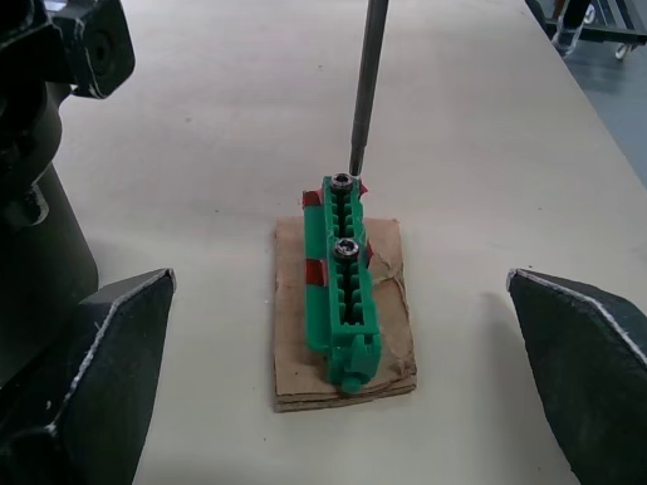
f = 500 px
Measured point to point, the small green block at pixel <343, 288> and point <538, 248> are 5.4 cm apart.
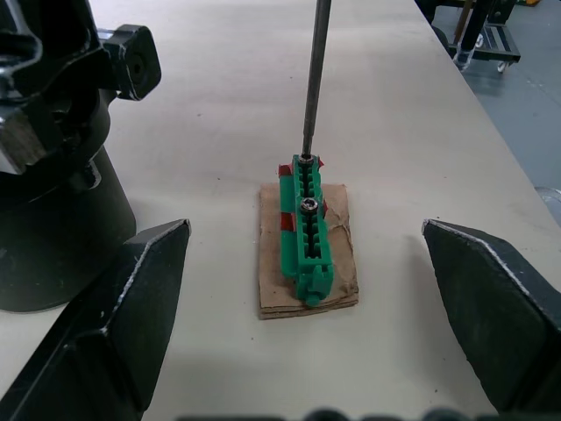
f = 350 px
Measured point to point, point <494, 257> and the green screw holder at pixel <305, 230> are 4.4 cm apart.
